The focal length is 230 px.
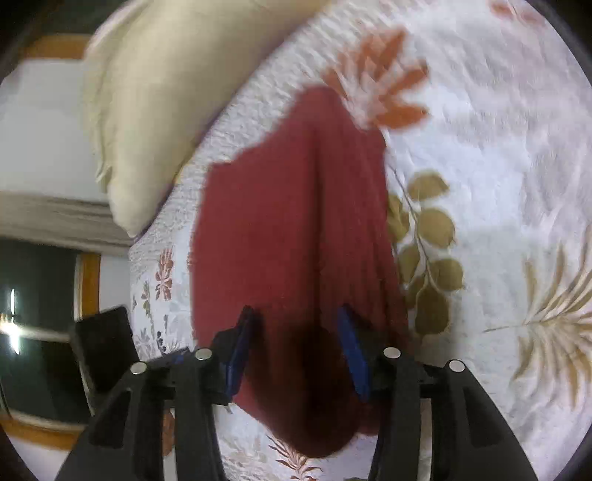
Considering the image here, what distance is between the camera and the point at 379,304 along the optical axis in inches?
5.28

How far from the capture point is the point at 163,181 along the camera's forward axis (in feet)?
1.789

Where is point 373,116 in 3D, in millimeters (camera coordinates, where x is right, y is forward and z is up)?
(59, 145, 105)

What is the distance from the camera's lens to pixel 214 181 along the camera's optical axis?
289 millimetres

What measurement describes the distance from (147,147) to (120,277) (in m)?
1.200

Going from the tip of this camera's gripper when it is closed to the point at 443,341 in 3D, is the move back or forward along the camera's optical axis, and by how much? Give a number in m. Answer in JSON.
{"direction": "back", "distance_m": 0.031}

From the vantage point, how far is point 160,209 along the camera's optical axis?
65.1cm

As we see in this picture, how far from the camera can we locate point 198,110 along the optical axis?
1.229 ft

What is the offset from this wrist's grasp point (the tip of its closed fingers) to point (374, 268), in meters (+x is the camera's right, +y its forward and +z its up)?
(0.049, 0.011, 0.026)

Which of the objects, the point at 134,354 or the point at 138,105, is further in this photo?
the point at 138,105

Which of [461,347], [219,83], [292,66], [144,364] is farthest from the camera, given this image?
[219,83]

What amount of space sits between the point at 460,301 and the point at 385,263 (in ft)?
0.177

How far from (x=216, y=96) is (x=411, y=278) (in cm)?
46.9

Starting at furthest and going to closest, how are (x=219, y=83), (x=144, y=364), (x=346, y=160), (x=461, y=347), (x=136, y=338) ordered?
(x=136, y=338), (x=219, y=83), (x=346, y=160), (x=461, y=347), (x=144, y=364)

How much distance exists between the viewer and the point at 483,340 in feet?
0.266

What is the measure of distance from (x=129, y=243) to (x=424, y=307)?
1.589 meters

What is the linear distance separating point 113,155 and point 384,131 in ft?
2.685

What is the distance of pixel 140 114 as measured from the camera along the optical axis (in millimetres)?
348

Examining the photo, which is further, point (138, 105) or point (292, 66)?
point (138, 105)

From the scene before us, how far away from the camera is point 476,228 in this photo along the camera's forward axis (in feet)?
0.303

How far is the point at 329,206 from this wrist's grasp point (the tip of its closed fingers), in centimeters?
8.7

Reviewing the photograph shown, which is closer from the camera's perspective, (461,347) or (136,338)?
(461,347)

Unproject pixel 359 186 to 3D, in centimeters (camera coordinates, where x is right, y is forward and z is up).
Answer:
(4.4, 15.2, 4.7)

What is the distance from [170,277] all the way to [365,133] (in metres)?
0.525

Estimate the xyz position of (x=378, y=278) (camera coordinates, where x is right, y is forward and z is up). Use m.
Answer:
(0.052, 0.137, -0.016)

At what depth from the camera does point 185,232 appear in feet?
1.511

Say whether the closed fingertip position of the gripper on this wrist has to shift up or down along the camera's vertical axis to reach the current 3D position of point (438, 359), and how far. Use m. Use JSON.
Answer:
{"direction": "down", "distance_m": 0.023}
